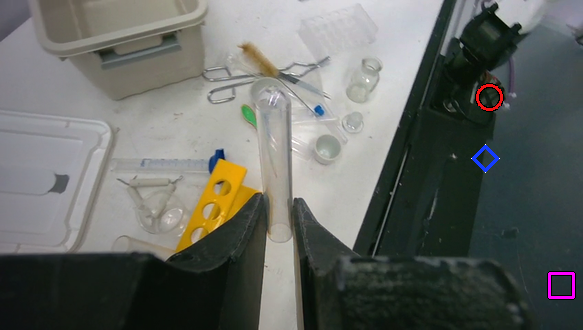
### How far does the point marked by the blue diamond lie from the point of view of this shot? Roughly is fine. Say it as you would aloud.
Fifty-three centimetres

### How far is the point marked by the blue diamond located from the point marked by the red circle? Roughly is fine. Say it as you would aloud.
Fourteen centimetres

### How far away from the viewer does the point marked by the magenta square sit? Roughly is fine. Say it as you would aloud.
Forty-five centimetres

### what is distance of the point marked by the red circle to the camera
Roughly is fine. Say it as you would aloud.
Fifty-eight centimetres

